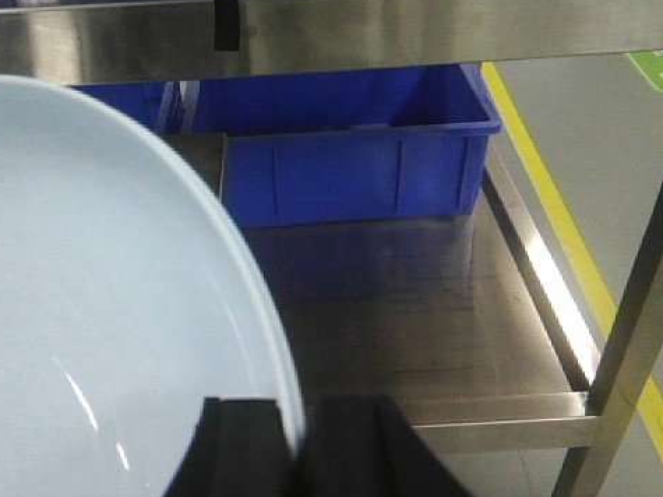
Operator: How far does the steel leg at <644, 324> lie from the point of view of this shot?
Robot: Maybe 74.3 cm.
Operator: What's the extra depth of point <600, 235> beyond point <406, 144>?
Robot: Roughly 60.8 cm farther from the camera.
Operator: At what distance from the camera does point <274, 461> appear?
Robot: It's roughly 9.7 cm from the lens.
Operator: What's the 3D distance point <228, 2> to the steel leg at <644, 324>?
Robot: Roughly 53.1 cm.
